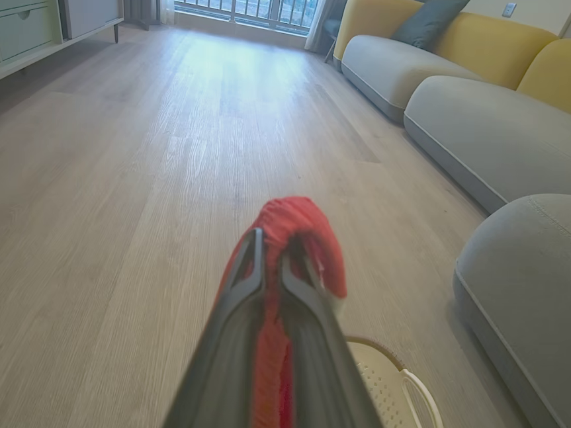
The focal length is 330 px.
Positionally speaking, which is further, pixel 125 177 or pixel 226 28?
pixel 226 28

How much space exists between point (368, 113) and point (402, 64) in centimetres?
34.1

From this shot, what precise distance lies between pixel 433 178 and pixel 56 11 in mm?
1779

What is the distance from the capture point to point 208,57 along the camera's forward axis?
2.413 meters

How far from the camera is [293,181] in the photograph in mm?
1179

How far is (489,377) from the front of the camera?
0.687m

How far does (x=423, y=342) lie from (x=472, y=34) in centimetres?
219.1

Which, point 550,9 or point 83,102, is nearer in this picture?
point 83,102

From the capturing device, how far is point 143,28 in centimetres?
280.6

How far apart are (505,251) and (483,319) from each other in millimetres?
151

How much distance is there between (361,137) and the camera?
1.676 m

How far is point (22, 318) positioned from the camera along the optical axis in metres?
0.591

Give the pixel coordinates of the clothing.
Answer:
[302, 225]

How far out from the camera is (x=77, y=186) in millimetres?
912

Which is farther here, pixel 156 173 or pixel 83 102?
pixel 83 102

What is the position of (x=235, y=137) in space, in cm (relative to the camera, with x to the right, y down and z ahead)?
(-21.8, -33.4, 137.7)

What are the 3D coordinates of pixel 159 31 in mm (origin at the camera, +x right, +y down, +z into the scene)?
(-1151, -1661, 2807)

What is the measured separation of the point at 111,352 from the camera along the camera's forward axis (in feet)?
1.901
